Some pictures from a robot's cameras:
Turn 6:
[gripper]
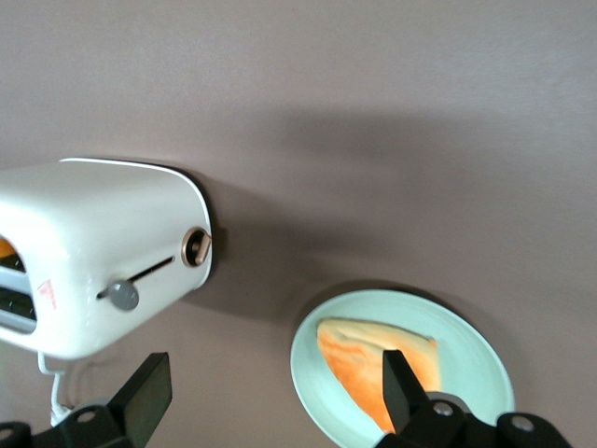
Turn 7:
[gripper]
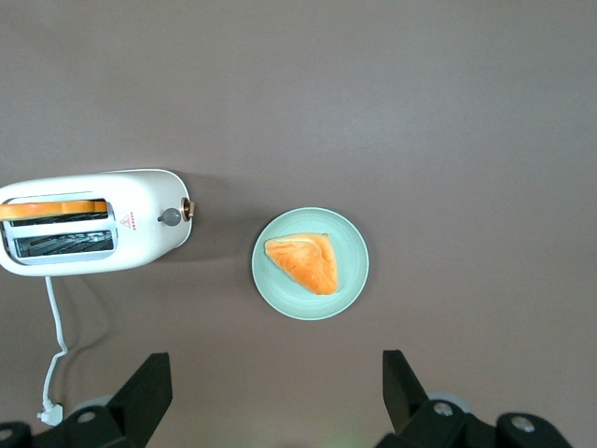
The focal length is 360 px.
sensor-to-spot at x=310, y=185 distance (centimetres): 61.5
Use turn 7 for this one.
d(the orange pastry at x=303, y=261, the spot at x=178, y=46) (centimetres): 40.6
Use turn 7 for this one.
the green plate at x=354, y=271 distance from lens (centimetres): 63.1
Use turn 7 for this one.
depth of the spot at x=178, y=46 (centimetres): 57.9
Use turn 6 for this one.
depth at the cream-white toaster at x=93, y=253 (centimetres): 24.9
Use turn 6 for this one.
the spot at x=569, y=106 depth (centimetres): 24.5
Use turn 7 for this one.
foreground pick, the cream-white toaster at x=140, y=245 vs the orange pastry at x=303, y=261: cream-white toaster
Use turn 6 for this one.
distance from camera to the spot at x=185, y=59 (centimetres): 34.0
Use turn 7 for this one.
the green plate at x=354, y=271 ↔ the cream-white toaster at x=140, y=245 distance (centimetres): 34.9
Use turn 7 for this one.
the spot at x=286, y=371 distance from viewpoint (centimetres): 67.0
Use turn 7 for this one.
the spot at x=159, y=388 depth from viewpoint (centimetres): 13.0
